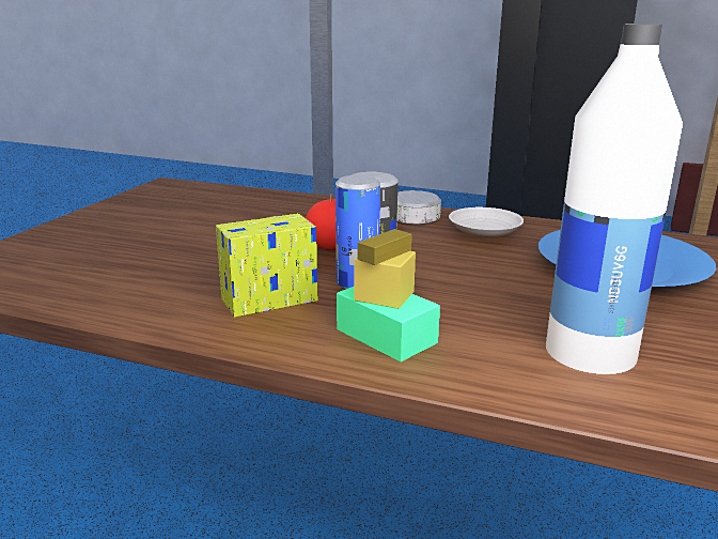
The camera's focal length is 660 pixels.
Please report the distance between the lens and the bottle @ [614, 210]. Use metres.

0.572

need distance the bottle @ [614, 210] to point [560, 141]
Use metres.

2.278

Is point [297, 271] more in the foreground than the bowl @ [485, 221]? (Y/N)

Y

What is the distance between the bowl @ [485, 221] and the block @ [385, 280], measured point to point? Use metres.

0.434

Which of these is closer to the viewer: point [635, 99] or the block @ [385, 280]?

point [635, 99]

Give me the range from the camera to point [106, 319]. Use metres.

0.731

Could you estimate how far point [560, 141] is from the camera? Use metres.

2.717

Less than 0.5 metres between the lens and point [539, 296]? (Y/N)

N

